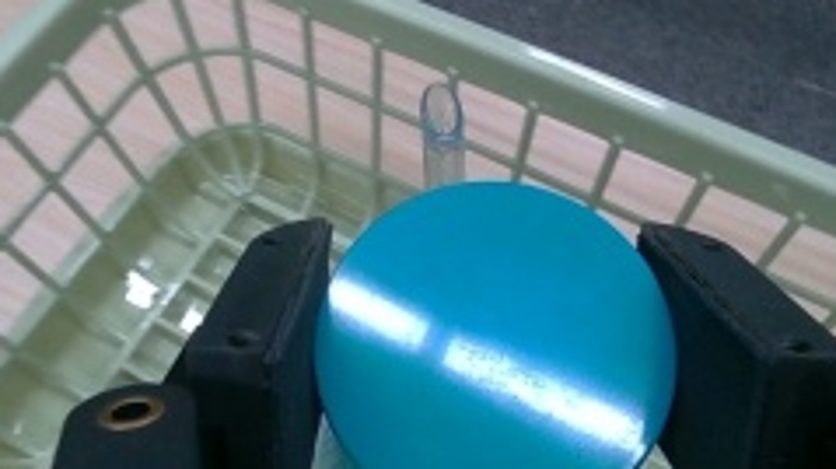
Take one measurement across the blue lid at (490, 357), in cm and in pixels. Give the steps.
Real size: about 3.8 cm
Edge pixels: (316, 357), (673, 357)
Apparent size = 673 - 316 = 357 px
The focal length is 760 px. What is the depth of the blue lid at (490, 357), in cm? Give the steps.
Depth = focal length * real size / apparent size = 760 * 3.8 / 357 = 8.1 cm
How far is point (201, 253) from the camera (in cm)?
34.0
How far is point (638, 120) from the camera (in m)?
0.234
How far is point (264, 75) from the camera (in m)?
0.427
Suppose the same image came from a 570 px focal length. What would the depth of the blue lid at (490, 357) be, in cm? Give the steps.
Depth = focal length * real size / apparent size = 570 * 3.8 / 357 = 6.1 cm
